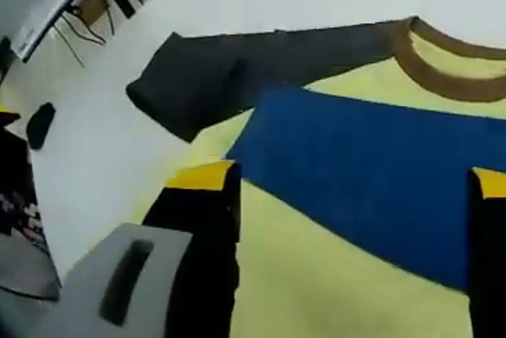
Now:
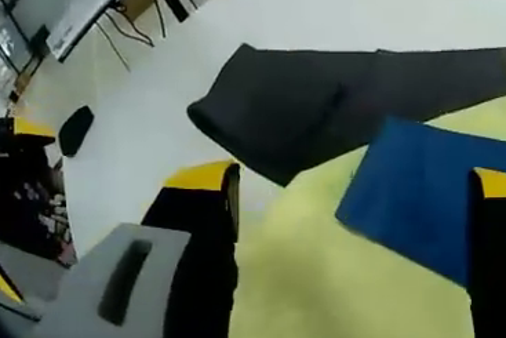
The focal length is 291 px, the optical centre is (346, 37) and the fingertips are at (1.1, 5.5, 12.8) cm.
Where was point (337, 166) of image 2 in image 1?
[229, 125]
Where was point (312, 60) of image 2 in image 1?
[222, 42]
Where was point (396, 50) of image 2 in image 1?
[289, 30]
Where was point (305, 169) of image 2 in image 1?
[204, 128]
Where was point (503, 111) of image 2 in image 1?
[375, 76]
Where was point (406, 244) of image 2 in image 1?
[286, 194]
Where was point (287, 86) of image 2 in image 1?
[202, 64]
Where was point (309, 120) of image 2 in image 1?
[214, 91]
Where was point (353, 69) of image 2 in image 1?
[251, 47]
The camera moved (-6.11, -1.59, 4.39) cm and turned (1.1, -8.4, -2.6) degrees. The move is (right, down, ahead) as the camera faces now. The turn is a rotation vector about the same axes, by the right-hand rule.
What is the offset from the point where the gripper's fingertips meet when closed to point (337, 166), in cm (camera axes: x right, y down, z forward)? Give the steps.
Match in image 1: (229, 125)
Lens distortion: too large to triangulate
Depth by eye ≈ 19.4 cm
Right of the camera ≈ -0.7 cm
Down from the camera ≈ 9.2 cm
From the fingertips = (right, down, depth) − fingertips = (-0.7, 9.2, 19.4) − (1.1, 5.5, 12.8) = (-1.8, 3.7, 6.6) cm
Would the fingertips close on that exact spot? no
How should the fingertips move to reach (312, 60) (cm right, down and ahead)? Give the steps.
Match in image 1: (222, 42)
Lens distortion: too large to triangulate
Depth by eye ≈ 29.0 cm
Right of the camera = (x − centre x) × depth ÷ focal length = (312 − 346) × 29.0 ÷ 291 = -3.4 cm
Down from the camera = (y − centre y) × depth ÷ focal length = (60 − 37) × 29.0 ÷ 291 = 2.3 cm
From the fingertips = (right, down, depth) − fingertips = (-3.4, 2.3, 29.0) − (1.1, 5.5, 12.8) = (-4.5, -3.2, 16.2) cm
Would the fingertips close on that exact spot? no
